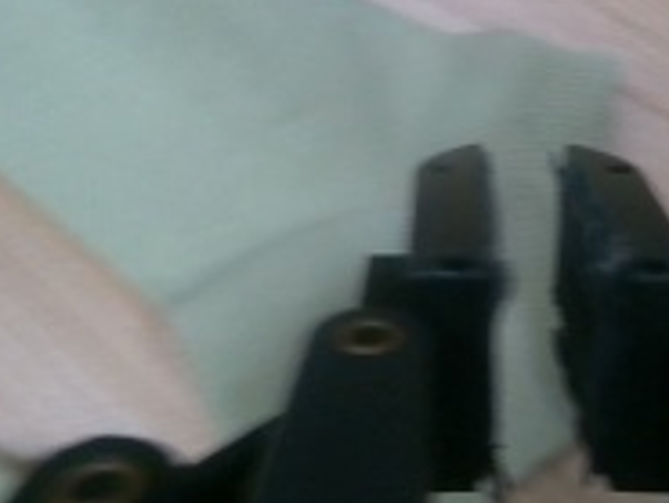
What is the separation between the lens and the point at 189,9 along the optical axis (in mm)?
153

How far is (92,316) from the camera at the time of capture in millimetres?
153

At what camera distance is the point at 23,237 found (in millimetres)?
160

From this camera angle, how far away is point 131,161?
0.150m

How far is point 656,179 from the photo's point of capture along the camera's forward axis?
142 mm

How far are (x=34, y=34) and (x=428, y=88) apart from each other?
8.1cm

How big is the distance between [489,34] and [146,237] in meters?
0.077

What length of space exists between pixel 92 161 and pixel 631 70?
0.347ft

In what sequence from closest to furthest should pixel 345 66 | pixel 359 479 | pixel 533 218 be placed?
1. pixel 359 479
2. pixel 533 218
3. pixel 345 66

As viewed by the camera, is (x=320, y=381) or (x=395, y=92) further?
(x=395, y=92)

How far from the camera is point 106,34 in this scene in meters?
0.157

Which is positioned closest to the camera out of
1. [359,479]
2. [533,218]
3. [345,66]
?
[359,479]

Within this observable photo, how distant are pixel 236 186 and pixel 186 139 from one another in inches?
0.55

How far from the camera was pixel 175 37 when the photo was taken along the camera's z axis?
151mm

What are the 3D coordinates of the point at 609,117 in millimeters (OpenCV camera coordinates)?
(53, -26, 144)

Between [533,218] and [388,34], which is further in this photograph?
[388,34]

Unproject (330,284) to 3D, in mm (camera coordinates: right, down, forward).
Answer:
(0, 5, 132)

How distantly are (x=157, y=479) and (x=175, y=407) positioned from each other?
3.07 inches

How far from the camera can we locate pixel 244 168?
144 millimetres

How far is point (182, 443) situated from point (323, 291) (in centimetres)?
3.2

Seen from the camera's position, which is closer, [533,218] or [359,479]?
[359,479]

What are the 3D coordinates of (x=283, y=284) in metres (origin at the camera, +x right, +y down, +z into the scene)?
(-0.008, 0.005, 0.136)

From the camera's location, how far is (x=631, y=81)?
0.149m
